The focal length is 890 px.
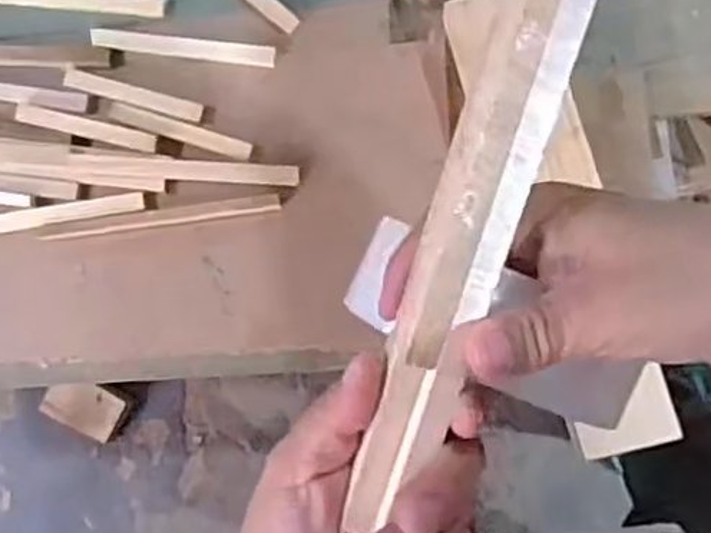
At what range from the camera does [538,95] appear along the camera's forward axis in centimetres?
32.0

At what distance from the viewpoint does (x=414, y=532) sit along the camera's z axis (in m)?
0.33

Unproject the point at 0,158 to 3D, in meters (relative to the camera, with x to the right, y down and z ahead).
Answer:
(-0.262, -0.080, 0.634)

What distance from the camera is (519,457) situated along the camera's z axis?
4.529ft

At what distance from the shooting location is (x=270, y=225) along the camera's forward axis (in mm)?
631

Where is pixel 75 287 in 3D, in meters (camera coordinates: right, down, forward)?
(-0.207, 0.015, 0.641)

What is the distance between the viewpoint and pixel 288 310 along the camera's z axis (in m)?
0.63

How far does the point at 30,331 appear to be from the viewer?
644 millimetres

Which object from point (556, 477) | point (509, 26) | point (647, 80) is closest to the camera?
point (509, 26)

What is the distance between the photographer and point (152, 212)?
632 millimetres

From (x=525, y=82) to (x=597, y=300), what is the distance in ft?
0.27

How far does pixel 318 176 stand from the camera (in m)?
0.63

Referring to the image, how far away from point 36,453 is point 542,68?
1.32 meters

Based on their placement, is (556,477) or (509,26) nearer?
(509,26)

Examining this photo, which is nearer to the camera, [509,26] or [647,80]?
[509,26]

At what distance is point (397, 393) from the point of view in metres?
0.35

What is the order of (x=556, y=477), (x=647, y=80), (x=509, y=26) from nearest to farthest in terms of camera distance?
1. (x=509, y=26)
2. (x=647, y=80)
3. (x=556, y=477)

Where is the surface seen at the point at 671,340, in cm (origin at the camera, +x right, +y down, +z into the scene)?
(11.1, 2.6, 33.1)

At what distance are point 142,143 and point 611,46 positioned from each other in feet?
1.08

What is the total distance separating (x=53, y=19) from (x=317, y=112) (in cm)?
21.0

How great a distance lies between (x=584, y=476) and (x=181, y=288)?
0.88 meters

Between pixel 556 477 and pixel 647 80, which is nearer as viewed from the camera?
pixel 647 80

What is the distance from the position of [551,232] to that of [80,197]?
397 millimetres
